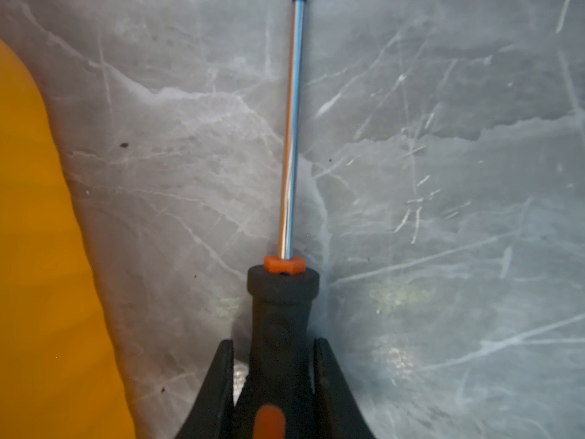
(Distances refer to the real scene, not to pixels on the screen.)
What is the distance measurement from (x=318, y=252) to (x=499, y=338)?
2.85 inches

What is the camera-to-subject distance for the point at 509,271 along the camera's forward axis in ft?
0.305

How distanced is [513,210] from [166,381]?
14.8 cm

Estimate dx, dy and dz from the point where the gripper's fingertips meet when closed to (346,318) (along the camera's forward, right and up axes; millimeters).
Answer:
(2, 25, 12)

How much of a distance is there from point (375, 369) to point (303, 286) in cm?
4.8

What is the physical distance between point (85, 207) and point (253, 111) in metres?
0.079

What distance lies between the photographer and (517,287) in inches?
3.67

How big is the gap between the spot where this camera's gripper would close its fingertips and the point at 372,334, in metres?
0.036

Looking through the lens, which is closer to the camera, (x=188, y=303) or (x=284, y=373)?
(x=284, y=373)

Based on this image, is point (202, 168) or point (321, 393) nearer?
point (321, 393)

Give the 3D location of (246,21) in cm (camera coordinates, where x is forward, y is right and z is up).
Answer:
(9.2, -1.8, 7.1)

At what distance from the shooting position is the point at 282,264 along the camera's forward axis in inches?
3.40

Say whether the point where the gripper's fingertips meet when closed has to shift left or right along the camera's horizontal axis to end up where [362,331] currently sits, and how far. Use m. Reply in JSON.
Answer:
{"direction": "right", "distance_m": 0.032}

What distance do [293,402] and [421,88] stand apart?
109mm

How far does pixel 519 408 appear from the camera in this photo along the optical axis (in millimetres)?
96

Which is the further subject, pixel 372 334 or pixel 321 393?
pixel 372 334

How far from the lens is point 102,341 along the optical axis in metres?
0.095

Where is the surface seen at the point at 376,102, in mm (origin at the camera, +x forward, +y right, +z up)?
(92, 31, 41)

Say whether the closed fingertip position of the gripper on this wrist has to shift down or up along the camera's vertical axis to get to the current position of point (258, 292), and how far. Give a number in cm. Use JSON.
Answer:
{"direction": "up", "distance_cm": 2.6}

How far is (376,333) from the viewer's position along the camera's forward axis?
9.7 centimetres

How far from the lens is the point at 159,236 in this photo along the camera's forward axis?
9.8 cm

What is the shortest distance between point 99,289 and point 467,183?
0.150 meters

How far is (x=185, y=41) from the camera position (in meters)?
0.093

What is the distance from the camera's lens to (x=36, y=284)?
7.3 cm

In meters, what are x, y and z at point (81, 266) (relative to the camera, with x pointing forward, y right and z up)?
(0.093, -0.082, -0.017)
